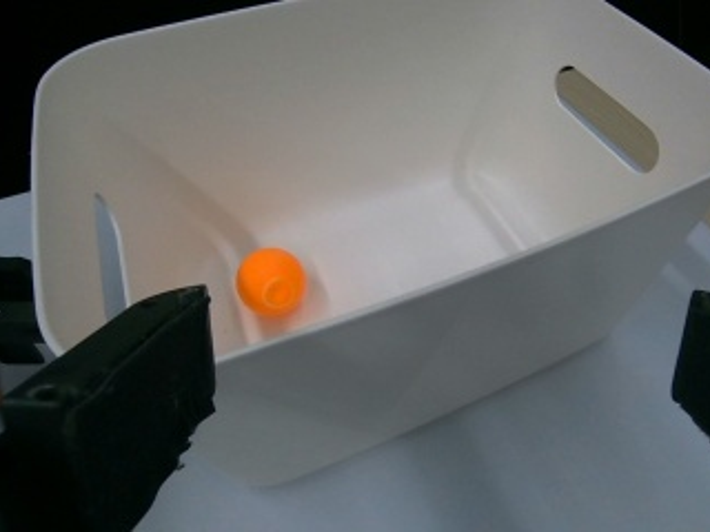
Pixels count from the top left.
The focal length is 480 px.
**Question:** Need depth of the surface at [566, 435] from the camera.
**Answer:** about 10 inches

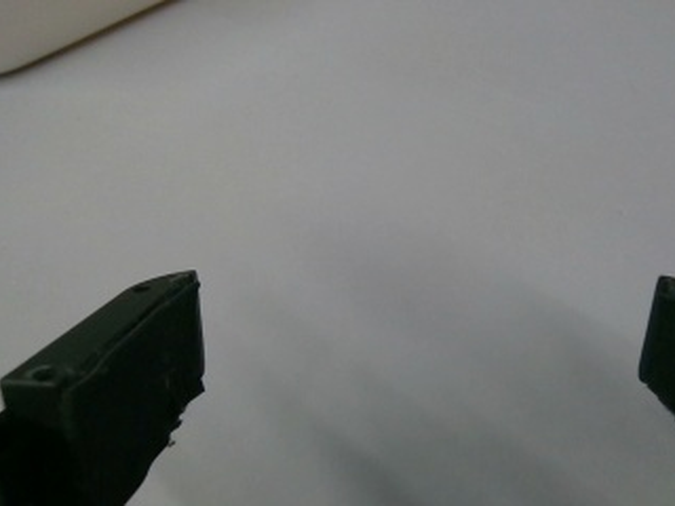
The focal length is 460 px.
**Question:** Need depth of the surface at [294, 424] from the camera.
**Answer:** about 5 inches

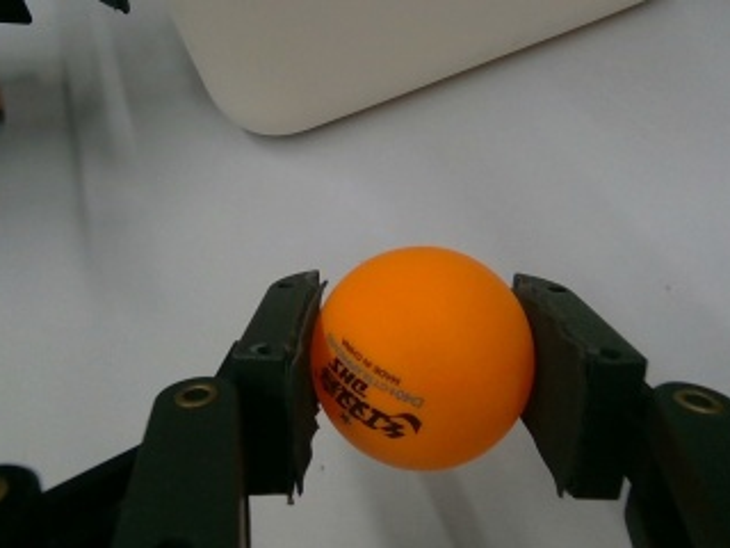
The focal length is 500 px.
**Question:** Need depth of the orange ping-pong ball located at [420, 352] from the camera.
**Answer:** about 3 inches

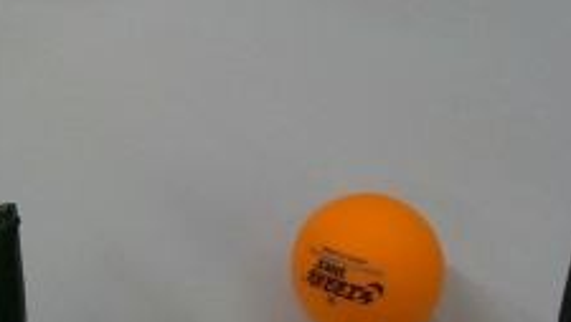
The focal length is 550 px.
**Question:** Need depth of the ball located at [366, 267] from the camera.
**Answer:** about 5 inches

